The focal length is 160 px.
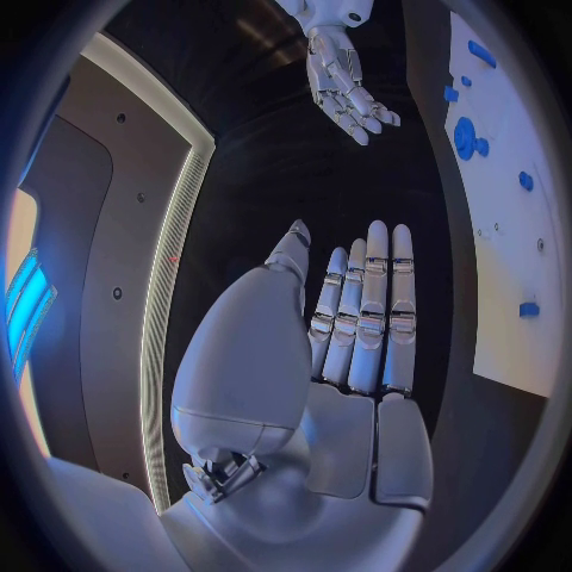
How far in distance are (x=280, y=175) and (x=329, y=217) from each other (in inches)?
11.92

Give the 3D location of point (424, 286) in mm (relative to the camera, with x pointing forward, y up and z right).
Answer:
(388, 0, 410)

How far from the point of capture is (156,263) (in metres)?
0.78

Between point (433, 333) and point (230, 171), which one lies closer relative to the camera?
point (433, 333)

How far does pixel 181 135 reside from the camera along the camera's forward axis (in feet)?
2.66

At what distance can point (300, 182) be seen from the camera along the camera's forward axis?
0.64 m

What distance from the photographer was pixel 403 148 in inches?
18.84

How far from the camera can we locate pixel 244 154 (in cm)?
80.8

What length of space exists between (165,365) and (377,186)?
132.1 cm

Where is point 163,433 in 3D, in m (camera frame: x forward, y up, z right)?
(0.693, -0.770, -0.821)

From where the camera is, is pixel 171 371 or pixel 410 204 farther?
pixel 171 371

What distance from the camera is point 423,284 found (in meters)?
0.39

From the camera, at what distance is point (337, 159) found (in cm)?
58.7

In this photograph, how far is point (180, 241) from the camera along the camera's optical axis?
868 millimetres

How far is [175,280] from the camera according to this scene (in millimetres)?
856

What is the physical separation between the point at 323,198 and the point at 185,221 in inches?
33.68

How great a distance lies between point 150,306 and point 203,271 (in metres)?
0.41

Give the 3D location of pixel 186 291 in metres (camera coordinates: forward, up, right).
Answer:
(0.794, -0.022, -0.570)

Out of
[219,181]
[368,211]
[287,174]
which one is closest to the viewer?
[368,211]

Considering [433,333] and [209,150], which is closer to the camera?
[433,333]

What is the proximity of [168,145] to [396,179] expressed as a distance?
4.363 feet

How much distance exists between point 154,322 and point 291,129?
1175 millimetres

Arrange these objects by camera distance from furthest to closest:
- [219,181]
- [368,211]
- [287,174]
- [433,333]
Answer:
[219,181] → [287,174] → [368,211] → [433,333]
